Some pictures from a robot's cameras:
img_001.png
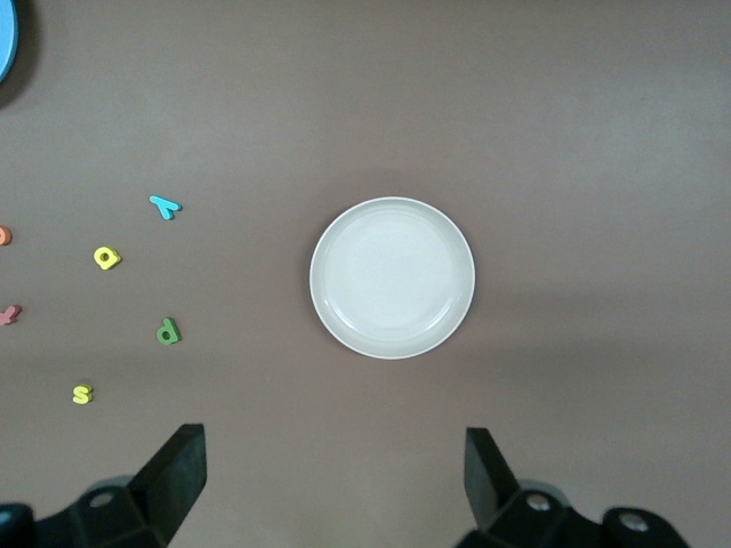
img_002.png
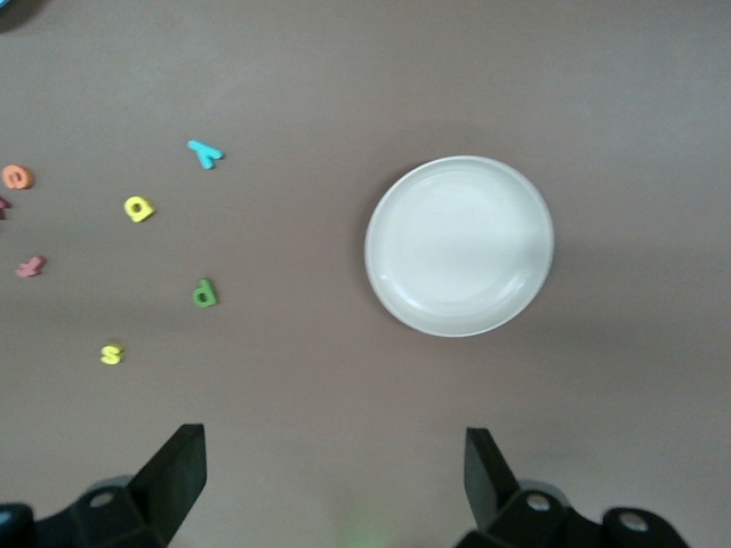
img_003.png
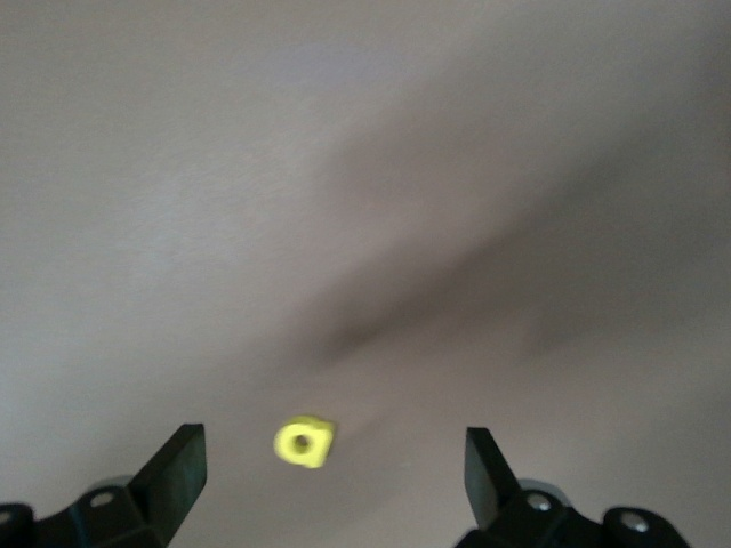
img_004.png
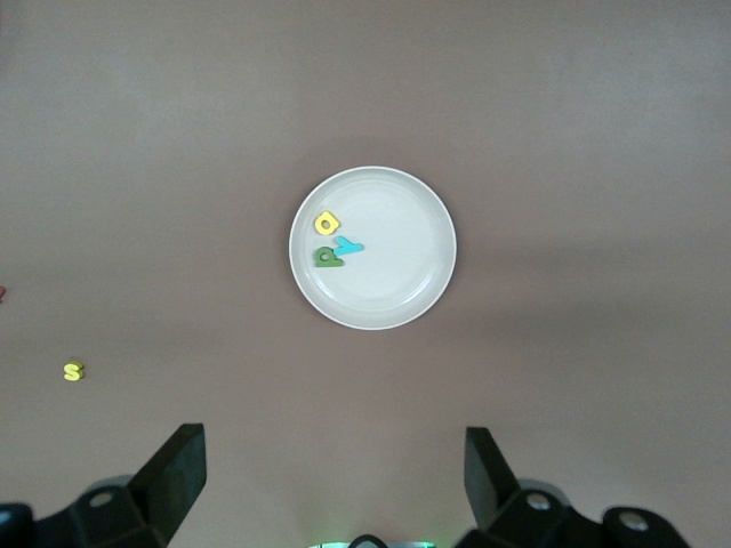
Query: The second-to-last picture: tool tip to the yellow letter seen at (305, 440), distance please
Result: Looks like 77 mm.
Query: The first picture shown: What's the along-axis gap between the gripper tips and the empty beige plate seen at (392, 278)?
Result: 391 mm in the pointing direction.
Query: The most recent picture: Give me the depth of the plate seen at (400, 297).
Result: It's 560 mm away.
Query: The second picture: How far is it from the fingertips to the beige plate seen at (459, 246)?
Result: About 359 mm from the beige plate seen at (459, 246).
